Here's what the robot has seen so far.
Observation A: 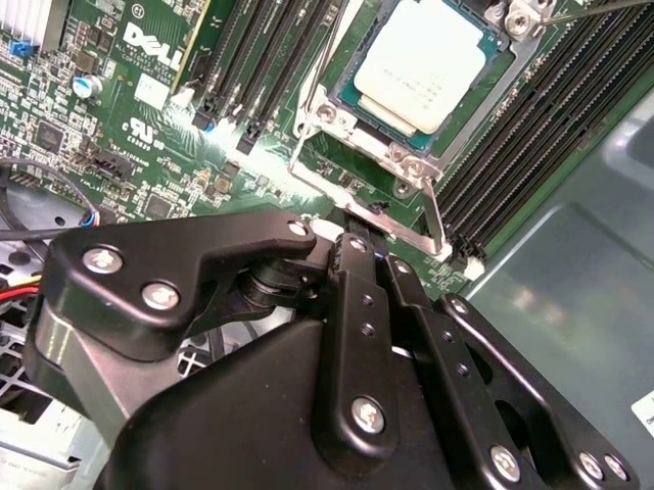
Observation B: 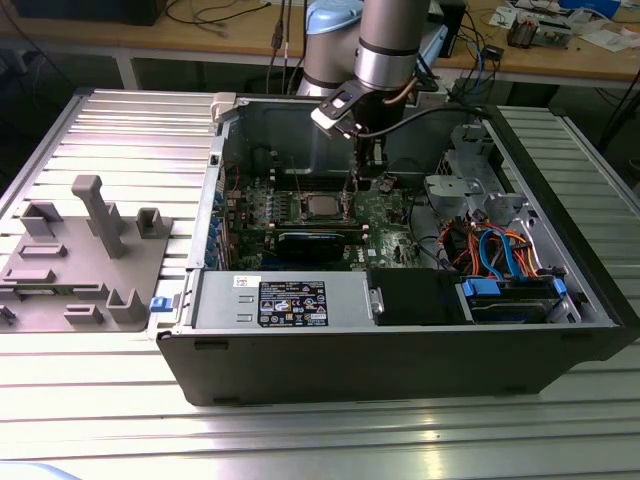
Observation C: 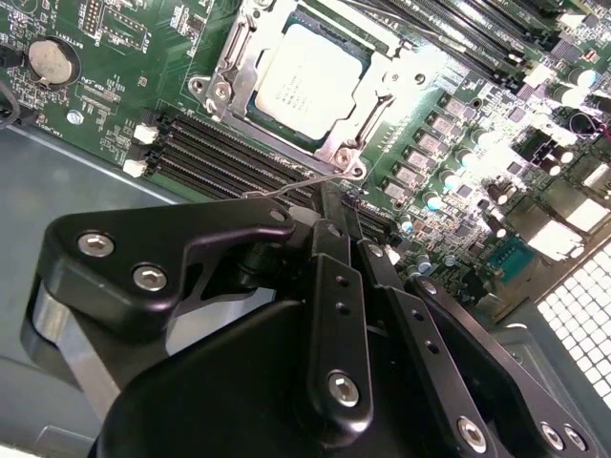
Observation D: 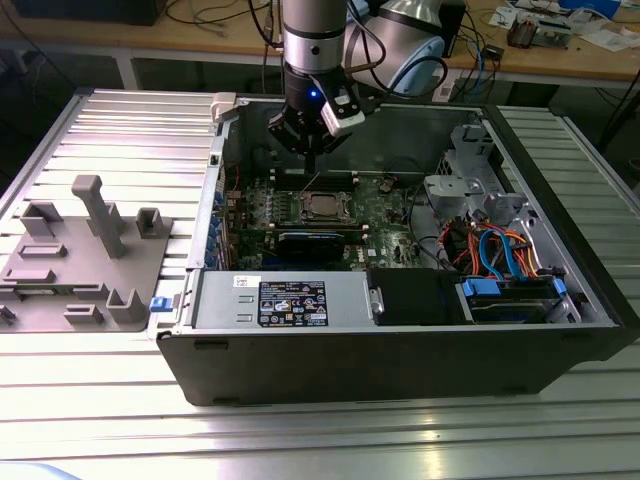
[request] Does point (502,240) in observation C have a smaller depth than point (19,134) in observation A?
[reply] No.
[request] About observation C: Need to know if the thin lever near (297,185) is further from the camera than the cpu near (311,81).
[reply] Yes.
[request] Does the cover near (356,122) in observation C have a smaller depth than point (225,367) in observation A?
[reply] No.
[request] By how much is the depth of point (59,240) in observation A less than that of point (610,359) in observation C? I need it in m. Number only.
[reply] 0.094
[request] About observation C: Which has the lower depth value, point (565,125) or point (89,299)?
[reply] point (89,299)
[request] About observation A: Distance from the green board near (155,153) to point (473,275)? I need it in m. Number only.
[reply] 0.167
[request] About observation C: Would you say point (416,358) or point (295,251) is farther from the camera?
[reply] point (295,251)
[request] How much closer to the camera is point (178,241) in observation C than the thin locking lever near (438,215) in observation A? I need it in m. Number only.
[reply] 0.109
